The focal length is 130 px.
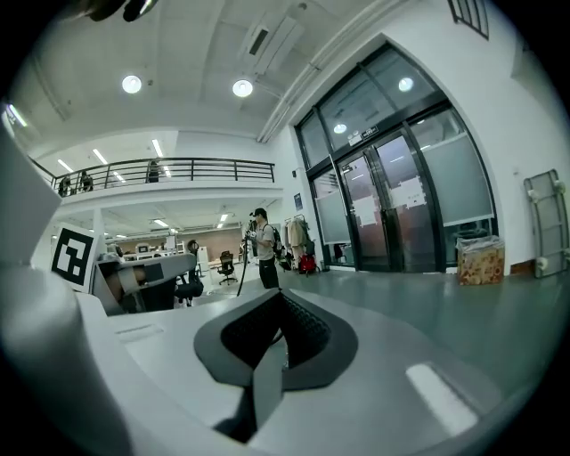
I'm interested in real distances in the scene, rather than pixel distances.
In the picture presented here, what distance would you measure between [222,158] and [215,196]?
1301 millimetres

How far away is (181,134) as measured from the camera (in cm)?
296.1

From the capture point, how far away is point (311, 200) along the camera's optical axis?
3.366 meters

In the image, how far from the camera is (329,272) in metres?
2.826

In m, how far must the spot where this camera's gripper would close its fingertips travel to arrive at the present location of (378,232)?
2.659

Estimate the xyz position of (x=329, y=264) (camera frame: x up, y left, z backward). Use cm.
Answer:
(-106.2, -118.0, -320.9)

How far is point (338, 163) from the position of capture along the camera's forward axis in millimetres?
2654

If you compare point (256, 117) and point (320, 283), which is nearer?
point (320, 283)

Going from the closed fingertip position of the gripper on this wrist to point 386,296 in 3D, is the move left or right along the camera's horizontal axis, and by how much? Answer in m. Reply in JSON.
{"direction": "right", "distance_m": 1.341}

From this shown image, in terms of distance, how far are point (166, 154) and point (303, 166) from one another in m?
4.111

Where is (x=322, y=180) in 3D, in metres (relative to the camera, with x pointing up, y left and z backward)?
(1.038, -0.976, -3.164)

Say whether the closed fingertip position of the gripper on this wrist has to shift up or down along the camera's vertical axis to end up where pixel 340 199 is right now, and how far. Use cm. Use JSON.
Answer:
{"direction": "up", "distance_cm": 54.2}

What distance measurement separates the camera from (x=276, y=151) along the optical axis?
4.139 m

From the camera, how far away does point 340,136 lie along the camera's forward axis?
251.3 cm

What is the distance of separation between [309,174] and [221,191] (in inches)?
91.76

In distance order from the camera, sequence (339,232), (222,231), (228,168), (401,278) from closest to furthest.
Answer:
(401,278), (339,232), (228,168), (222,231)

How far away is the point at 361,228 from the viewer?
2.420 m

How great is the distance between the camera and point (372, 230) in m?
2.217

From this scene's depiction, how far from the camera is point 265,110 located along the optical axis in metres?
3.749

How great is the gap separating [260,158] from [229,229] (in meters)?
3.679

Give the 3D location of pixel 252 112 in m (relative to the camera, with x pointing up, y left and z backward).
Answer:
(3.679, 1.036, -3.700)

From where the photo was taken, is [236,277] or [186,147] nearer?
[186,147]

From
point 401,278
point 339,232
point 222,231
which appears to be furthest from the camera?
point 222,231

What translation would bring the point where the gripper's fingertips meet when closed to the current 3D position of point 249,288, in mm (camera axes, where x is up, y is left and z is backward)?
(-1440, 753, -2698)

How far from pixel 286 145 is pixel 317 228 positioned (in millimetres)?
2585

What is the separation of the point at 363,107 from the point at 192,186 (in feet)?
13.444

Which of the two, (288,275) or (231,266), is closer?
(288,275)
